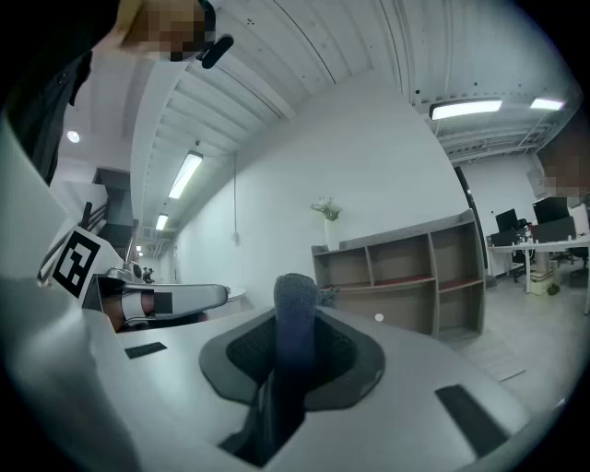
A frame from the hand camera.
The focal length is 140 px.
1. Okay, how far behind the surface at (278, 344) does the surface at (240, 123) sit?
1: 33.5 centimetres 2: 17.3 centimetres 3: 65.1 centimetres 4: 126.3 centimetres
4: 126.3 centimetres
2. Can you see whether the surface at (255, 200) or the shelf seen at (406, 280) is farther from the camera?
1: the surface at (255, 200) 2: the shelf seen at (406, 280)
1: the surface at (255, 200)
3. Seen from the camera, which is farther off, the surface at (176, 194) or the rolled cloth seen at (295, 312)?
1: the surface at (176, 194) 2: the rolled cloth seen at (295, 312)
1: the surface at (176, 194)
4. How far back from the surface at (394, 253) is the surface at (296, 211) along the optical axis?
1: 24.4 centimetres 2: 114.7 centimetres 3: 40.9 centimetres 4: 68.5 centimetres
3: 40.9 centimetres
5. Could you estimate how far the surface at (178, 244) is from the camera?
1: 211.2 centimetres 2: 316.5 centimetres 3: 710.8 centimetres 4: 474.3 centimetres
2: 316.5 centimetres
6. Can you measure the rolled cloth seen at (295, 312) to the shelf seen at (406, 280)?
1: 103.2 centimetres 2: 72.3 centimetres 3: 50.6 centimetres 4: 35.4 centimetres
2: 72.3 centimetres
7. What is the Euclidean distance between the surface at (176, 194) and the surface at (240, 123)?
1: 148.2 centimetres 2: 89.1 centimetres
1: 148.2 centimetres
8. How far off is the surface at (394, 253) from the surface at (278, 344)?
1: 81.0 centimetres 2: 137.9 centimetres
1: 81.0 centimetres
